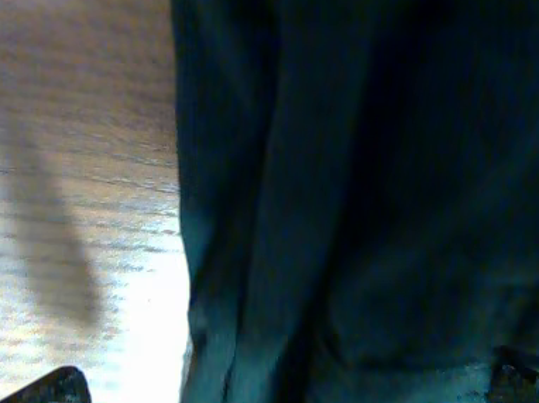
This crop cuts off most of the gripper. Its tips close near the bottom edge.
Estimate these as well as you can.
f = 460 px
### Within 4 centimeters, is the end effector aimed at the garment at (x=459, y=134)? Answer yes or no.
no

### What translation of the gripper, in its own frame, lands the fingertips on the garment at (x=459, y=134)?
right by 3.8 centimeters, up by 4.6 centimeters, forward by 2.9 centimeters

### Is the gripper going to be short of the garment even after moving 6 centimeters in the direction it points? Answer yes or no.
no

